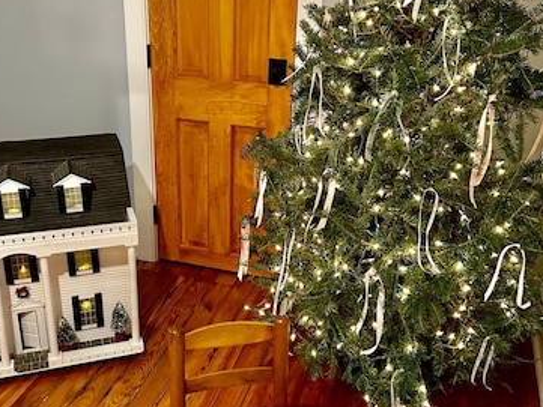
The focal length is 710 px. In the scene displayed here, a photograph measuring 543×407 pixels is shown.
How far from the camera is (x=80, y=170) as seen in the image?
9.10 feet

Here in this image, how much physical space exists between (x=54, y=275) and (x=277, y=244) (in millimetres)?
964

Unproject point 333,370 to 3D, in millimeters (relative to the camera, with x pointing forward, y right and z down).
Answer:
(2555, 220, 600)

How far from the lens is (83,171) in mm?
2781

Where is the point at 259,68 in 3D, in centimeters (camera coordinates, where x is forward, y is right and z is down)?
(324, -6, -62)

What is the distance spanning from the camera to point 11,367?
9.23 ft

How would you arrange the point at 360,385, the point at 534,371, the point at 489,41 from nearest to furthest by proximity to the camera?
the point at 489,41
the point at 360,385
the point at 534,371

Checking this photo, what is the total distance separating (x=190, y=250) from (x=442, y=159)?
190 centimetres

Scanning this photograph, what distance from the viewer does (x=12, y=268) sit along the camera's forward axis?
9.03 ft

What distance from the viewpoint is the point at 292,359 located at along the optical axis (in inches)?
120

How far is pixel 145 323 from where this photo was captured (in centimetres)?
325

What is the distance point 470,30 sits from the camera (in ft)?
6.70

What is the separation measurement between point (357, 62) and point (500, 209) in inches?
25.4

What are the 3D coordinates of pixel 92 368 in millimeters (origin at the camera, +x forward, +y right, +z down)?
(2935, -751, 693)

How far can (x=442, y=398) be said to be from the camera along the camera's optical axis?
9.39 ft

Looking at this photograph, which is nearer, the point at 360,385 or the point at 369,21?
the point at 369,21

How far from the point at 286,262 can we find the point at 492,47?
971 mm

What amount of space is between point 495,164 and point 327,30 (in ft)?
2.20

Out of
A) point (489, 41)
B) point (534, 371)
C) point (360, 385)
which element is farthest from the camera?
point (534, 371)

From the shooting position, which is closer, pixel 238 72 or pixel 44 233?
pixel 44 233

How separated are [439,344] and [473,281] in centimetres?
30

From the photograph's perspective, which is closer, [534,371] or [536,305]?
[536,305]

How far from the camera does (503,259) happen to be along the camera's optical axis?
2.23 meters
